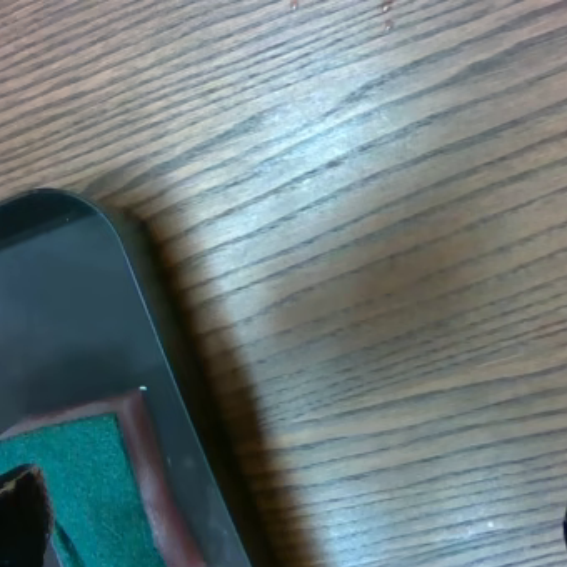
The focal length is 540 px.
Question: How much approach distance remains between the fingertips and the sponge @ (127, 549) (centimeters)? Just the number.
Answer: 7.7

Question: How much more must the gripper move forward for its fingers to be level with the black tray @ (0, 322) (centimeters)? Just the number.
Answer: 12.7

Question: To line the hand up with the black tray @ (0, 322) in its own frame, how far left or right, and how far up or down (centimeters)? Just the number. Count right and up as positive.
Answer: [-12.8, -3.1]

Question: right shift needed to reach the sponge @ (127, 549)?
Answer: no

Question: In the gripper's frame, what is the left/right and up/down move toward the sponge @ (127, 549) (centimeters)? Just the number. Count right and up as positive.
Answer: [-6.9, -10.4]

